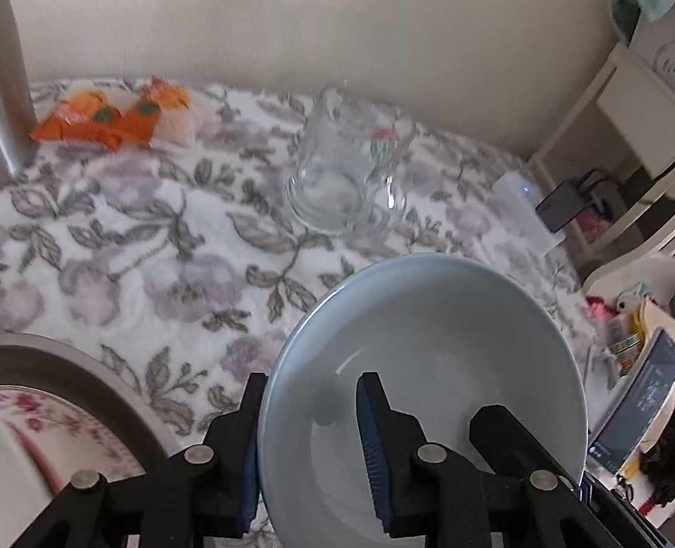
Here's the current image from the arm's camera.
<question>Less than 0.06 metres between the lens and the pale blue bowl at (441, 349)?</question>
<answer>no</answer>
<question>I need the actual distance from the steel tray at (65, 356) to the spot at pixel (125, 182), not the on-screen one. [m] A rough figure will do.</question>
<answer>about 0.17 metres</answer>
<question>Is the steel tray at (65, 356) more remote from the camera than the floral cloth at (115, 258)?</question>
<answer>no</answer>
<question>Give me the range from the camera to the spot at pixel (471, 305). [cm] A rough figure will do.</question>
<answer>about 13 centimetres</answer>
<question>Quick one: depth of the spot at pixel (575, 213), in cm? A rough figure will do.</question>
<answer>about 38 centimetres</answer>
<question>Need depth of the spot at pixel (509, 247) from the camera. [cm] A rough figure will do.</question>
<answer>about 42 centimetres</answer>
